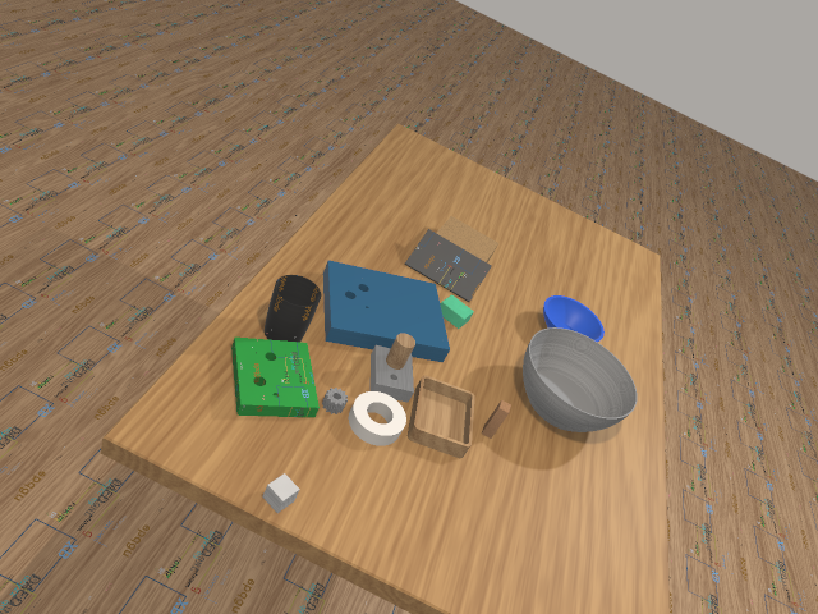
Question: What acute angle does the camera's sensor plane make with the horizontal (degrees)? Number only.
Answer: 53

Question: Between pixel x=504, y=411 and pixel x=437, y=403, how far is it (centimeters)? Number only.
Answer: 8.7

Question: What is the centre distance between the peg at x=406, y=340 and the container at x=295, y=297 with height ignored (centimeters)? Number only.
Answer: 14.3

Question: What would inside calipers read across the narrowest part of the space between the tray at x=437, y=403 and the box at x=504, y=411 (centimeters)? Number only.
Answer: 2.1

